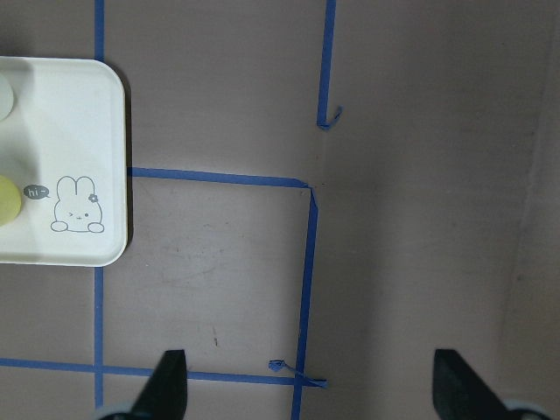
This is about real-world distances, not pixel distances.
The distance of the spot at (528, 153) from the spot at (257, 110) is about 30.4 centimeters.
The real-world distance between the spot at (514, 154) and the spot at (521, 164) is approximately 1.3 centimeters.
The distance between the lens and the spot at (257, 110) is 43.9 centimeters.
